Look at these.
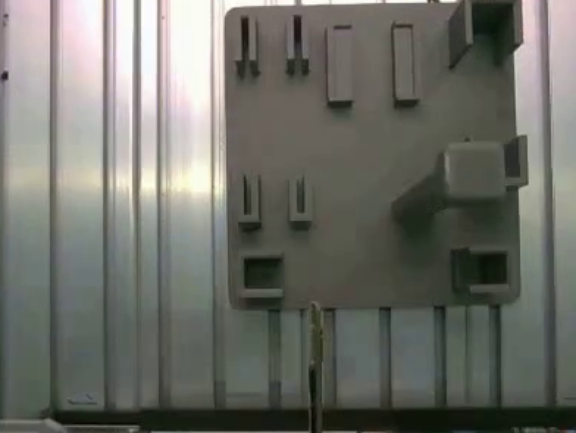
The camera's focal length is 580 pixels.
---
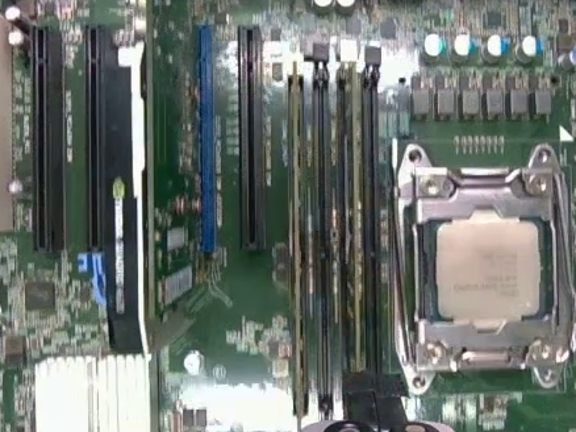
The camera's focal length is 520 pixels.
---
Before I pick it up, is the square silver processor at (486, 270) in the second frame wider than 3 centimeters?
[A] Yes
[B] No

[A]

